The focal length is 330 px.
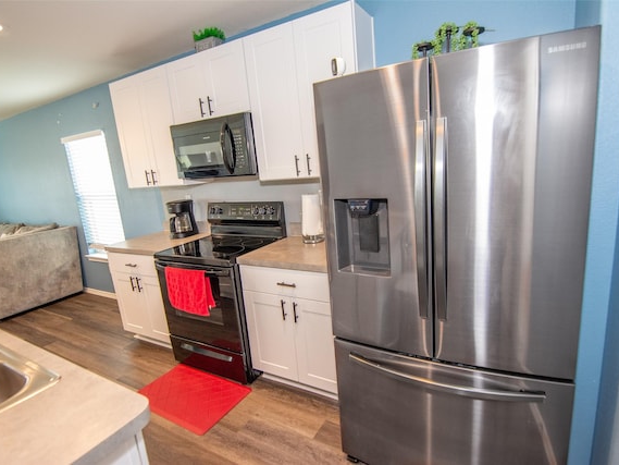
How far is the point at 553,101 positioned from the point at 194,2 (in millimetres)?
2093

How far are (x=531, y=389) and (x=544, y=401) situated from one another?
0.18 ft

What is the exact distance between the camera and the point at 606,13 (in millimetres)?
1103

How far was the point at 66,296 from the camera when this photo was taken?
15.1 ft

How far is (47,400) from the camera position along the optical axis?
2.86 ft

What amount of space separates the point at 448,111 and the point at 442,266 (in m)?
0.55

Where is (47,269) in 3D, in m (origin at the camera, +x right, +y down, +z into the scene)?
(-3.43, 0.48, 4.39)

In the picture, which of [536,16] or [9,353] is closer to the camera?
[9,353]

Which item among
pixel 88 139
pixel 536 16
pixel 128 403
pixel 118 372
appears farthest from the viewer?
pixel 88 139

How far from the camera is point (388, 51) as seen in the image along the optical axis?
6.78ft

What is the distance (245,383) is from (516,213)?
6.80ft

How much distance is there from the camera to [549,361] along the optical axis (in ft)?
3.78

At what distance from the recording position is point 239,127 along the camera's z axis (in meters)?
2.33

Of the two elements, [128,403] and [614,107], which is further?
[614,107]

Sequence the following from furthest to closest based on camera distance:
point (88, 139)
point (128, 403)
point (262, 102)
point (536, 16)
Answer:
point (88, 139)
point (262, 102)
point (536, 16)
point (128, 403)

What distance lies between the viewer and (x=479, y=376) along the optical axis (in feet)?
4.12

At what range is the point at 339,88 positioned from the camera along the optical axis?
1314 millimetres

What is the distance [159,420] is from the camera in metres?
2.13

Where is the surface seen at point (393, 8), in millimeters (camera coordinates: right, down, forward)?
(513, -1368, 2001)

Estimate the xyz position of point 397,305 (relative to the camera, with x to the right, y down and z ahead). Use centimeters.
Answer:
(37, 30, 136)

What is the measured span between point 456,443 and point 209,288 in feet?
5.51

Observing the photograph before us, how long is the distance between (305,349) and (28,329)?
11.7 feet

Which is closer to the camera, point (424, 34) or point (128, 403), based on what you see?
point (128, 403)
